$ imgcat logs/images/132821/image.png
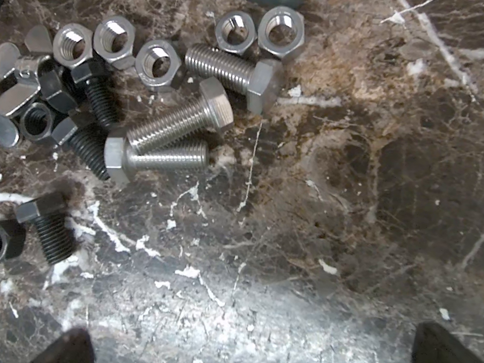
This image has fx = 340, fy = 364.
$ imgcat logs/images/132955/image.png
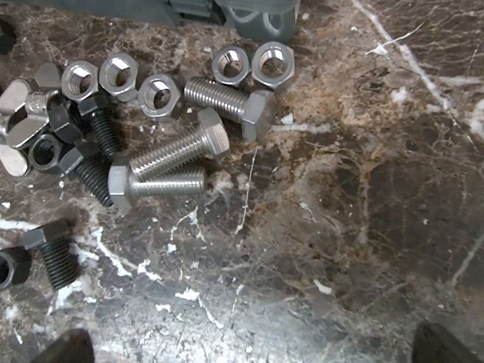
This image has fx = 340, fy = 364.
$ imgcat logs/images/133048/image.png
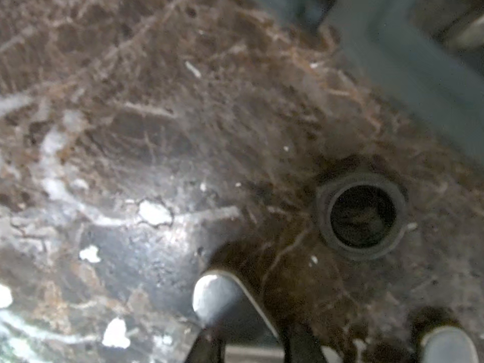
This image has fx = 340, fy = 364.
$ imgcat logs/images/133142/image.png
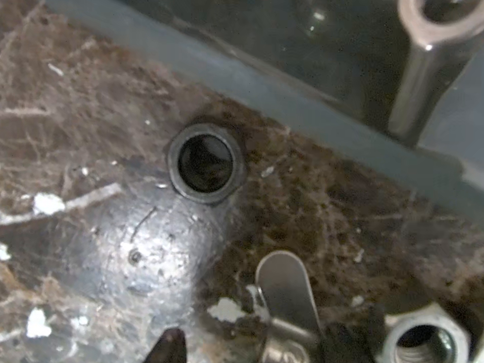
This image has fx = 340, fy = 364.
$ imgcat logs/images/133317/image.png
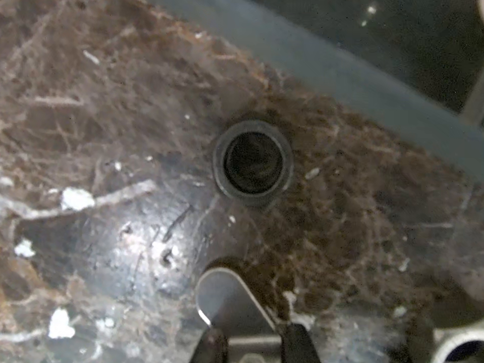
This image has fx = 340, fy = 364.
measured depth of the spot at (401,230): 0.096 metres
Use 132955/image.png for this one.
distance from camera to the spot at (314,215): 0.184 metres
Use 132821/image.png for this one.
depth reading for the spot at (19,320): 0.207 metres
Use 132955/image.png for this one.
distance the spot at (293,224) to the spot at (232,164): 0.046 metres
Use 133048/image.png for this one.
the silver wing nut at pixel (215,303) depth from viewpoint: 0.093 metres
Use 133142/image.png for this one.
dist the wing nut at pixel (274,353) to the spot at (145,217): 0.052 metres
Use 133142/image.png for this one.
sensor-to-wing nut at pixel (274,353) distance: 0.098 metres
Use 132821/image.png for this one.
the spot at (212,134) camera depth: 0.185 metres
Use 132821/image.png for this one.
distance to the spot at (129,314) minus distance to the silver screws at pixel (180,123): 0.030 metres
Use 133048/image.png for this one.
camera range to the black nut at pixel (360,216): 0.084 metres
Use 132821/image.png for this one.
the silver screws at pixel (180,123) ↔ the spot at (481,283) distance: 0.160 metres
